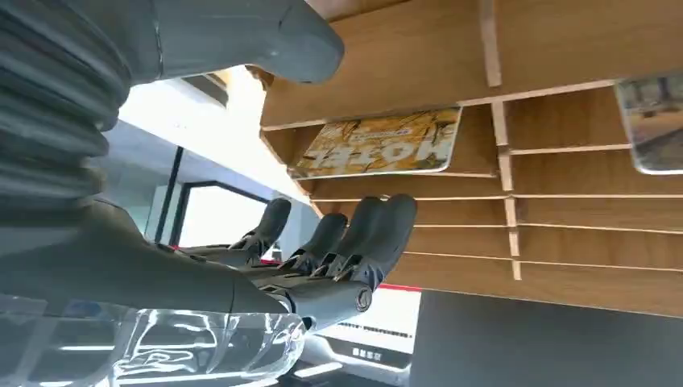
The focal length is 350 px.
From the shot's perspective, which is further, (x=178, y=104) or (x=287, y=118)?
(x=178, y=104)

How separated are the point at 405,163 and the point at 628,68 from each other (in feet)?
0.223

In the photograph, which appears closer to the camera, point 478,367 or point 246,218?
point 478,367

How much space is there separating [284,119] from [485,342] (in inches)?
8.44

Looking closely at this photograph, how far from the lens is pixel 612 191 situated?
0.435ft

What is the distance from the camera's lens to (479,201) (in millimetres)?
175

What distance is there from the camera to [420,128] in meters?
0.118

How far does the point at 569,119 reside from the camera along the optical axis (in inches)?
4.97

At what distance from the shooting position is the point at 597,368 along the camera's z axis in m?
0.221

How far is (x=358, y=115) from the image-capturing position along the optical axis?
134mm

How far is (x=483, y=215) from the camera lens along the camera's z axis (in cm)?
17.3

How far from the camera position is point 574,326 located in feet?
0.771

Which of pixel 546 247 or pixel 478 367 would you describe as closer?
pixel 546 247

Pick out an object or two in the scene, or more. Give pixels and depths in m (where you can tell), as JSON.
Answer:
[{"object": "rack", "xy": [565, 226]}, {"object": "yellow patterned card", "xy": [378, 146], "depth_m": 0.118}]

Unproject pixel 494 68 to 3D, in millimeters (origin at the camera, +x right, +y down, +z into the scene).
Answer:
(48, -40, 109)

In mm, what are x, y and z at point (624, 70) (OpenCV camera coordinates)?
(81, -36, 98)

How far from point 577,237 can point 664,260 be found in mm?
34

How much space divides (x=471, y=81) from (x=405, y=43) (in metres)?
0.032
